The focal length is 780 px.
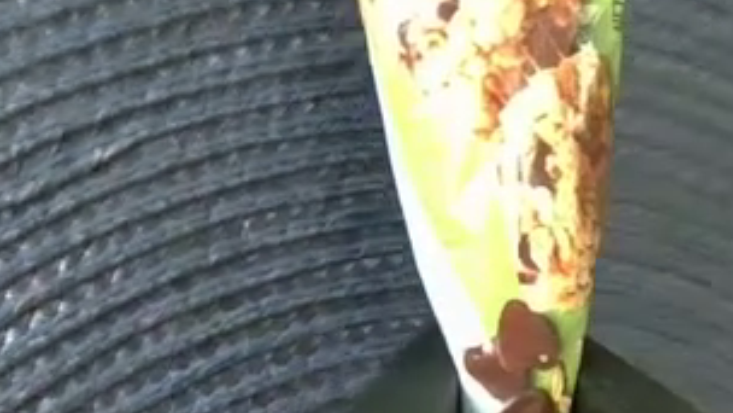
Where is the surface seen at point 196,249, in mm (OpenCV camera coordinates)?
(-25, 7, 119)

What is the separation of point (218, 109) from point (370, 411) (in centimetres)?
5.7

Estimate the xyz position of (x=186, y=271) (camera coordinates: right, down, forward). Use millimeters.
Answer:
(-26, 10, 119)

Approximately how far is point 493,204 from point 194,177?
0.049 meters

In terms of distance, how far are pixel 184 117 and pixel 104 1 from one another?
0.76 inches

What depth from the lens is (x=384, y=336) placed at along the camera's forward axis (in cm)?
12.3

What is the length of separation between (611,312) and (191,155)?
0.237 feet

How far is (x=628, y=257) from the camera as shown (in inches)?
5.05

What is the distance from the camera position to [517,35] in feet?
0.298

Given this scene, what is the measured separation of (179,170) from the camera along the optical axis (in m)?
0.119

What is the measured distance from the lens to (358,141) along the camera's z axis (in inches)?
4.77

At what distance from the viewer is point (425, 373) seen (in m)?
0.089

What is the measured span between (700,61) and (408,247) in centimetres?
6.0

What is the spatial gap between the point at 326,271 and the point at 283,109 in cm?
2.5

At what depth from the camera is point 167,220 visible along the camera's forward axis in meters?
0.118

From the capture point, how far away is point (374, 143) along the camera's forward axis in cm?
12.1

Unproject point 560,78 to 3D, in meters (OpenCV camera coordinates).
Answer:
(0.023, -0.015, 0.090)

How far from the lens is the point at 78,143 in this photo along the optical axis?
0.382ft
